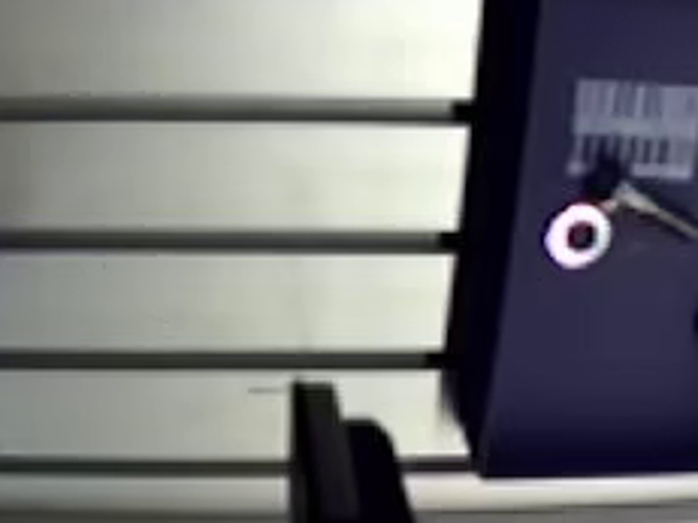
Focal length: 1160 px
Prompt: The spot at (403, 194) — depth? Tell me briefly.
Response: Depth: 16.5 inches.

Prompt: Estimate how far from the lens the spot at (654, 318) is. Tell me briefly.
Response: Estimated at 17.6 inches.

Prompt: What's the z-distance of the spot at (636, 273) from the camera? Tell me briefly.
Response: The camera is 17.2 inches from the spot at (636, 273).

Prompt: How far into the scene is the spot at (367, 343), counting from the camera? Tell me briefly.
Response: The spot at (367, 343) sits about 17.4 inches away.

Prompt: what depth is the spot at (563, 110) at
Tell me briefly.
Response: Its depth is about 15.9 inches.

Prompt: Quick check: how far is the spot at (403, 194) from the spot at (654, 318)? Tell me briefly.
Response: It comes to 4.5 inches.

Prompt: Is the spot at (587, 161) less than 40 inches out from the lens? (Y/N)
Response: Y

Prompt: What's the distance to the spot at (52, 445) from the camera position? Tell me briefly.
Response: The depth is 17.5 inches.

